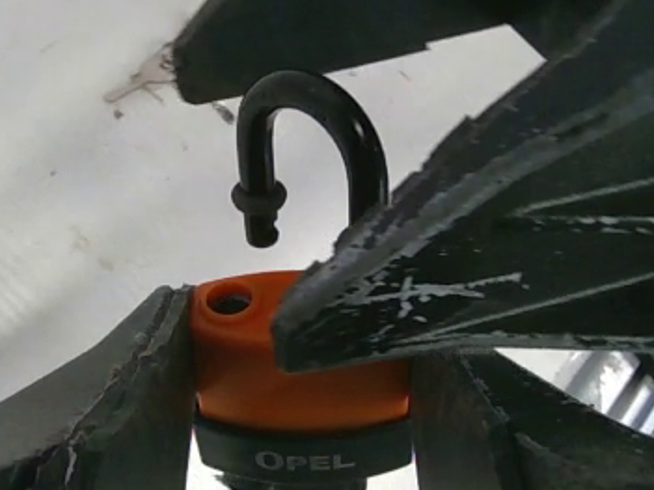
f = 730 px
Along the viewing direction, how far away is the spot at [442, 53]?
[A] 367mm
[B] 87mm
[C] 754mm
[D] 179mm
[A]
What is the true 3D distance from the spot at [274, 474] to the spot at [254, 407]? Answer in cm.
1.2cm
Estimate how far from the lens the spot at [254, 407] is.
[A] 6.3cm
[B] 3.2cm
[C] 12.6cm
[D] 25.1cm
[C]
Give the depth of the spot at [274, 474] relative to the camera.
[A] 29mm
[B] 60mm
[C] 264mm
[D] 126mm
[D]
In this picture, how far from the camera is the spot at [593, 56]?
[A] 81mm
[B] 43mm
[A]
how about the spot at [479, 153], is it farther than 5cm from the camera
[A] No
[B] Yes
[B]
